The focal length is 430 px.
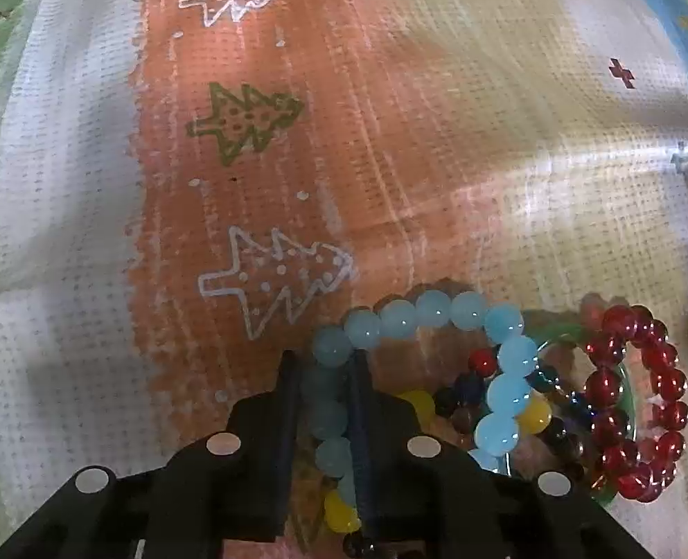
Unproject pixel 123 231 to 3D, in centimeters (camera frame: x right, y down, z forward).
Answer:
(-6.9, -1.5, 12.1)

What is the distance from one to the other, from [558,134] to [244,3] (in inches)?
5.69

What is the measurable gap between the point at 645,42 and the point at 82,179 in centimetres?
30.5

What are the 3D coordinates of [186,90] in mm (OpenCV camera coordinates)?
(-60, -72, 143)

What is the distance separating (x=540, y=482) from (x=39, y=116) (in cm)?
20.2

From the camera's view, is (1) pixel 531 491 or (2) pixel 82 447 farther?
(2) pixel 82 447

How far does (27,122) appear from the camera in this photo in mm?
130

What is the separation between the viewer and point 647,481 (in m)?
0.11

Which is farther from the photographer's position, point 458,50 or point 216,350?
point 458,50

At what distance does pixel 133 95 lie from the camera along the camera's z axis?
0.14 m

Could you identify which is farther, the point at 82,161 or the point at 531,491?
the point at 82,161

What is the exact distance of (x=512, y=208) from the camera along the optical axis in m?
0.14

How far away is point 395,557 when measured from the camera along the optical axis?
108 mm

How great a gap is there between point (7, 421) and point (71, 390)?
0.03 metres

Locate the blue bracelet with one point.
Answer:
(426, 353)

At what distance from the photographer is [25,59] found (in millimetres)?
137

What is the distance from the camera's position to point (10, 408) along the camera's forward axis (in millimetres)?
101

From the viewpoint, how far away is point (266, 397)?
0.10 m
